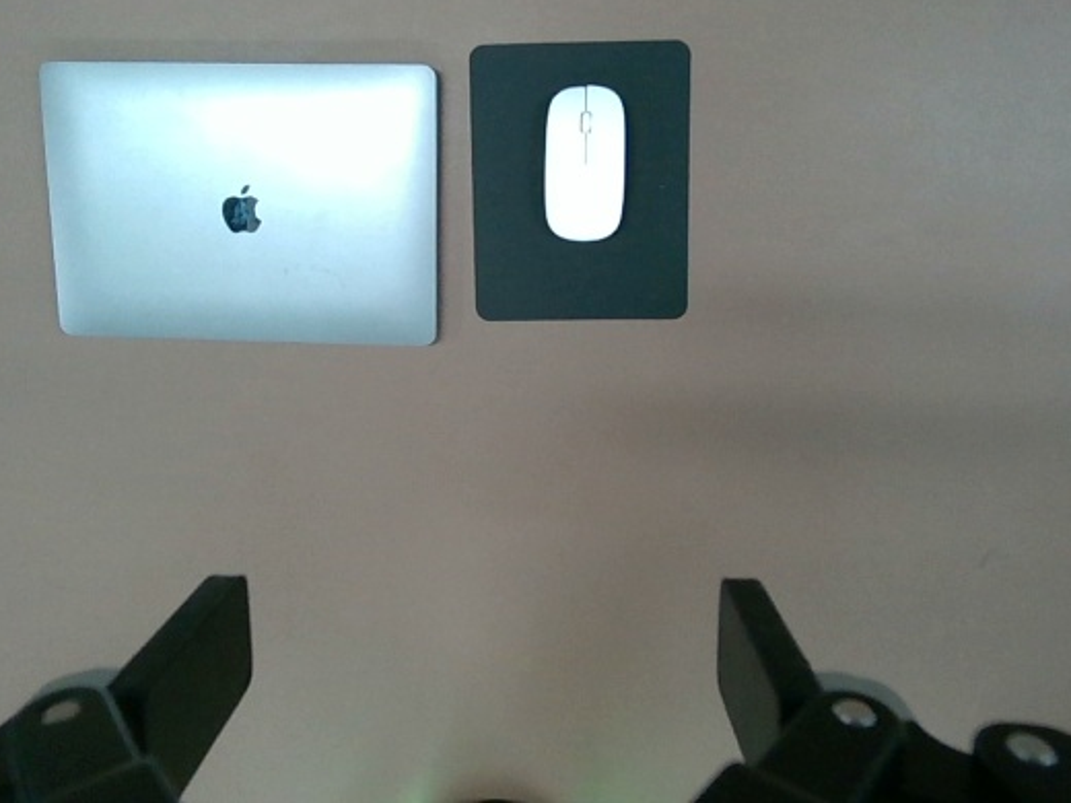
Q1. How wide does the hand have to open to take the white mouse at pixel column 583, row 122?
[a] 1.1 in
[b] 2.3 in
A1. b

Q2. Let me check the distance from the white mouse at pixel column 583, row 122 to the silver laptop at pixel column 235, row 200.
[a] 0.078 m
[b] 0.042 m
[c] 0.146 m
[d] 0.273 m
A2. d

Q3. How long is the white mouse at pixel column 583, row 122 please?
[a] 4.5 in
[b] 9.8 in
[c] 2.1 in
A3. a

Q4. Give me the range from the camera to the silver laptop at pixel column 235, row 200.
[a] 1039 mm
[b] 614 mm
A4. b

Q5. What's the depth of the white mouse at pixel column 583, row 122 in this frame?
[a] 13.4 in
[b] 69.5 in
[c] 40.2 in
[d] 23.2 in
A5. d

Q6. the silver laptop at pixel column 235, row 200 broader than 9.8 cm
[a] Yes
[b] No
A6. a

